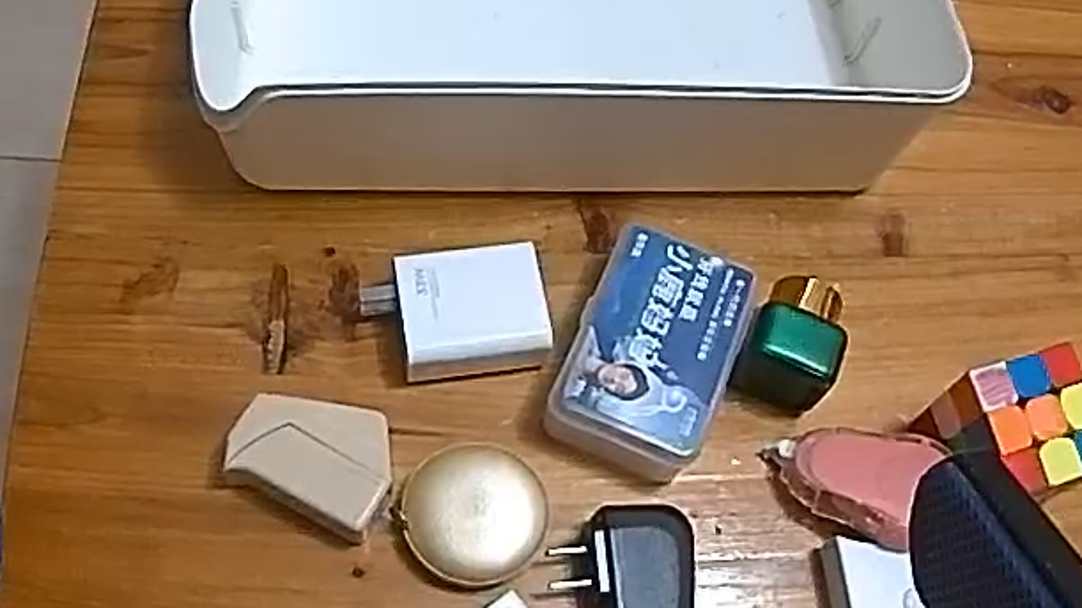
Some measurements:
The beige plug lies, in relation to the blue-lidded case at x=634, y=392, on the left side of it in the image.
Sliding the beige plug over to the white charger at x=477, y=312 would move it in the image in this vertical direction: up.
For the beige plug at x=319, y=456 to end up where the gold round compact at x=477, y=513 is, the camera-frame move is 5.5 centimeters right, 1.9 centimeters down and 0.3 centimeters back.
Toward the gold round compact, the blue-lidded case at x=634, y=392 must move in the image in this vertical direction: down.
